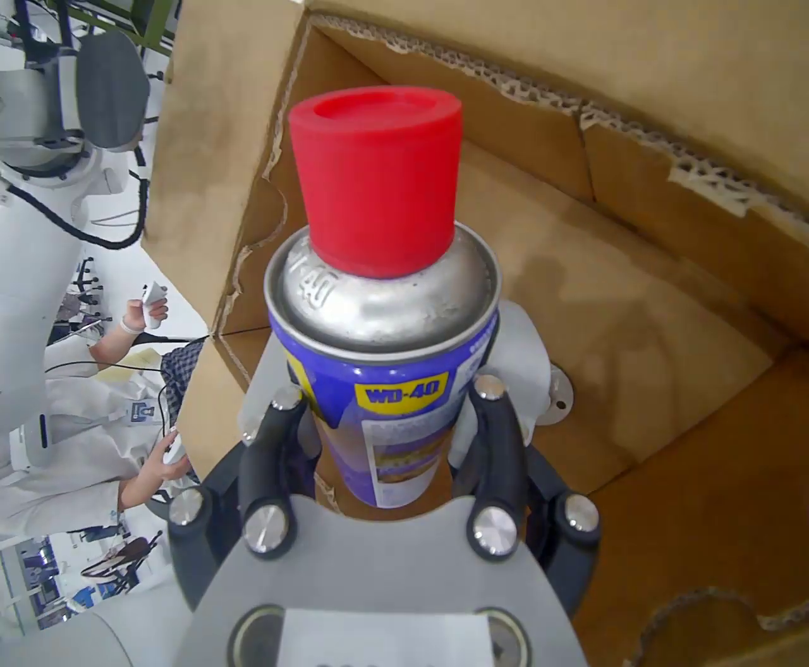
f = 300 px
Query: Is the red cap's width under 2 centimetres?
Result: Nope
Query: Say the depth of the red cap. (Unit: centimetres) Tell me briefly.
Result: Roughly 5.5 centimetres.
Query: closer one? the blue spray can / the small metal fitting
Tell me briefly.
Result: The blue spray can is closest.
